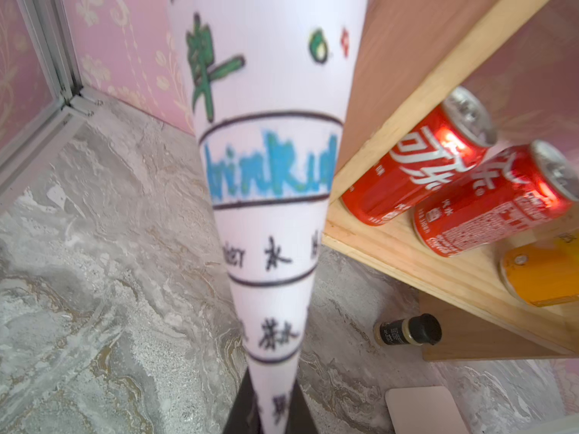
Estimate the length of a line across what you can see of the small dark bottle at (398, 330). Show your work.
Physical size ≈ 10.7 cm
Edge pixels: (373, 332), (440, 328)
Size in the image = √((440 − 373)² + (332 − 328)²) = 67 px
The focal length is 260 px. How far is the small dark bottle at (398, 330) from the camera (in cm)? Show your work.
Depth = focal length × physical size ÷ size in the image = 260 × 10.7 ÷ 67 = 41.5 cm
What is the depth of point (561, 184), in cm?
19.3
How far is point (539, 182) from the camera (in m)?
0.192
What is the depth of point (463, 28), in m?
0.107
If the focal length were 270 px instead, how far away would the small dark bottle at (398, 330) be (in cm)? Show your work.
Depth = focal length × physical size ÷ size in the image = 270 × 10.7 ÷ 67 = 43.1 cm
